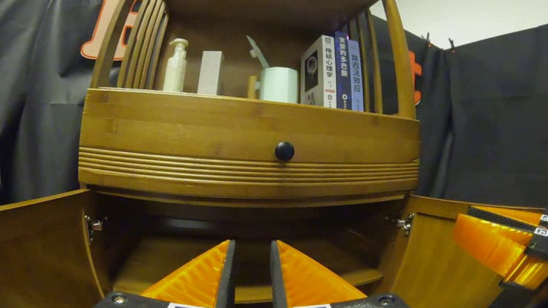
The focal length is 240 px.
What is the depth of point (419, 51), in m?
0.867
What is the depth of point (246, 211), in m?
0.634
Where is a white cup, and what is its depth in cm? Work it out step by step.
Location: (276, 85)
Edges: (256, 85), (298, 85)
Size in the image = 298 - 256 = 42 px
Physical size ≈ 8.3 cm
Depth = focal length · physical size / size in the image = 240 · 8.3 / 42 = 47.4 cm
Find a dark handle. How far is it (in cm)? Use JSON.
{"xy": [283, 150], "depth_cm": 28.4}
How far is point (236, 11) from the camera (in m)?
0.629
